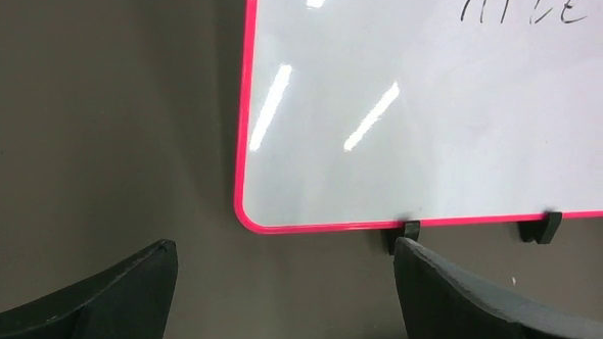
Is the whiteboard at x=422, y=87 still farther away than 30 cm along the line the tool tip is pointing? No
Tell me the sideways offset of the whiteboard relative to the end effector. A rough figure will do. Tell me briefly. Roughly 9 cm right for the whiteboard.
